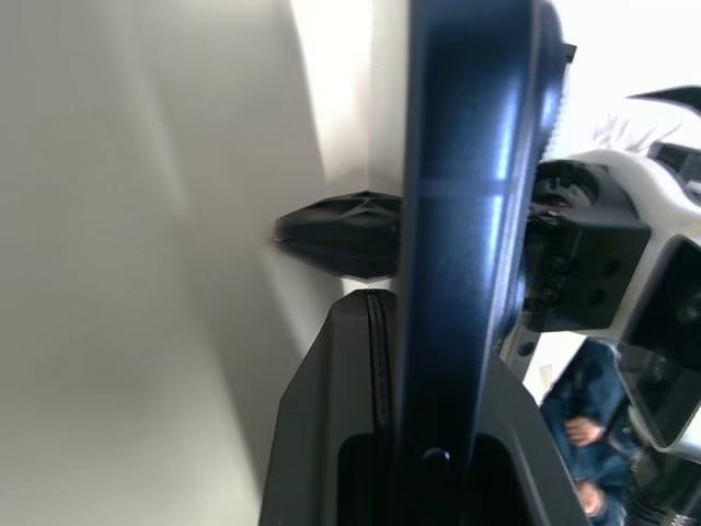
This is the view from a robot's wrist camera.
Q: Estimate depth: the spot at (307,160).
Options: 20.3 centimetres | 12.3 centimetres | 7.4 centimetres
A: 12.3 centimetres
Q: What's the z-distance of the spot at (642,418) from the camera?
Options: 25.3 centimetres | 12.4 centimetres | 8.7 centimetres | 17.7 centimetres
A: 12.4 centimetres
Q: So how far is the spot at (395,499) from the spot at (552,446)?
Options: 4.2 centimetres | 2.3 centimetres
A: 2.3 centimetres
Q: Check whether the spot at (144,119) lies at a greater depth than the spot at (552,446).
Options: No | Yes
A: Yes
Q: Depth reading at the spot at (641,366)?
Options: 12.3 centimetres | 6.9 centimetres
A: 12.3 centimetres
Q: How far back from the lens is the spot at (181,288)?
Options: 9.4 centimetres | 19.3 centimetres
A: 9.4 centimetres
Q: how far between the spot at (641,366) and the spot at (144,119)
Options: 26.2 centimetres | 14.3 centimetres
A: 14.3 centimetres
Q: Depth estimate for the spot at (395,499), please.
Options: 5.6 centimetres | 2.9 centimetres | 1.5 centimetres
A: 5.6 centimetres
